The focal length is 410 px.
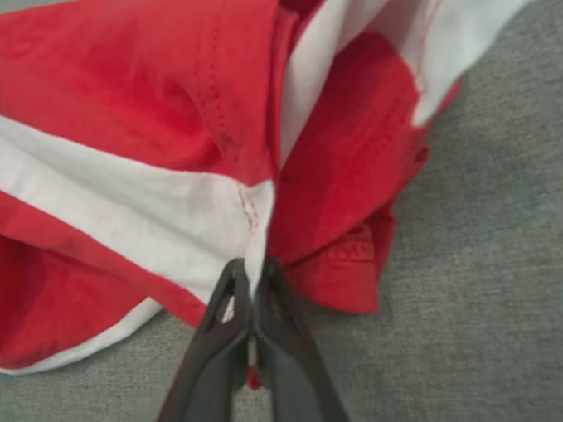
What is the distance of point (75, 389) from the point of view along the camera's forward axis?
0.464 feet

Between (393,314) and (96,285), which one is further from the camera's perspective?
(96,285)

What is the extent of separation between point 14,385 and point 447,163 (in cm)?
18.0

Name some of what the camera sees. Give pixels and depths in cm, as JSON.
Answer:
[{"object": "garment", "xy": [54, 188], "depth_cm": 12.5}]

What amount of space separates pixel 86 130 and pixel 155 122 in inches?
0.79

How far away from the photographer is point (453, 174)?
0.365 feet

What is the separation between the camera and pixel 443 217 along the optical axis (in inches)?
4.28

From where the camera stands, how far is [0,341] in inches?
5.34

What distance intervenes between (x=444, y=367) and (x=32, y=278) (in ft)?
0.464

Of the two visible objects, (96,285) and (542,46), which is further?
(96,285)

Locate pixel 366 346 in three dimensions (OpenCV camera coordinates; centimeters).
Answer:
(2.2, 3.5, 10.7)

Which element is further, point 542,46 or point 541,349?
point 542,46

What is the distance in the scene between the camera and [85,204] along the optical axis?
123 mm

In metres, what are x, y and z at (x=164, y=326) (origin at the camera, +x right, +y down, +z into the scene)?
(-0.039, 0.039, 0.133)

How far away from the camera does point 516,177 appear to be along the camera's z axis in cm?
10.6

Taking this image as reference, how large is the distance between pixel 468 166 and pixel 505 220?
1.7cm

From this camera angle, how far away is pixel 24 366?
14.2 centimetres

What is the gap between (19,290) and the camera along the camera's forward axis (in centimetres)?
14.2
